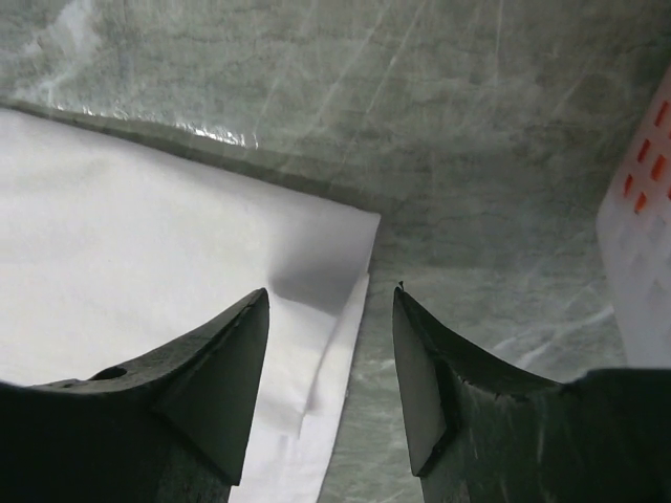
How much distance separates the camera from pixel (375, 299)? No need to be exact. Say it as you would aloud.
One hundred seventy-seven millimetres.

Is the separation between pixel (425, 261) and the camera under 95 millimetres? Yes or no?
No.

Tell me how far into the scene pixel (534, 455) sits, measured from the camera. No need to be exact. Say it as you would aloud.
Forty-five millimetres.

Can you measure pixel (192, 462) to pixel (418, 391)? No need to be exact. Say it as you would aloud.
Fifty millimetres.

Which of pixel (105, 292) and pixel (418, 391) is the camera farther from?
Pixel (105, 292).

